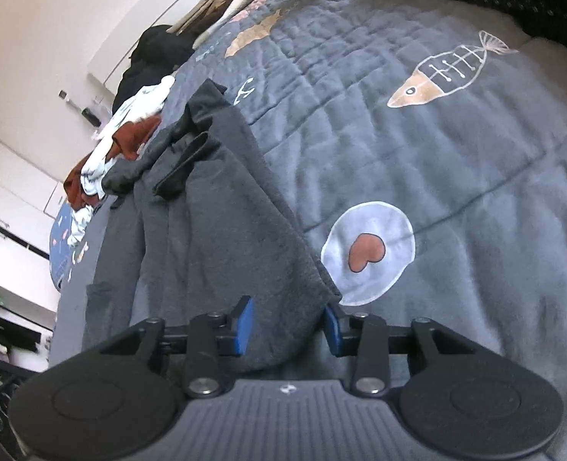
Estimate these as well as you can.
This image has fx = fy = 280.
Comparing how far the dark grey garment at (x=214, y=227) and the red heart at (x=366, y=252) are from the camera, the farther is the dark grey garment.
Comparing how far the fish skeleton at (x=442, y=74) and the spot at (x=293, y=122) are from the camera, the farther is the spot at (x=293, y=122).
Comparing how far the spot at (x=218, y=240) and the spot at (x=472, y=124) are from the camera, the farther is the spot at (x=218, y=240).
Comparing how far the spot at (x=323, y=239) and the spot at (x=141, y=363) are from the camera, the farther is the spot at (x=323, y=239).
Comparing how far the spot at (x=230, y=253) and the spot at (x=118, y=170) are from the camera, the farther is the spot at (x=118, y=170).
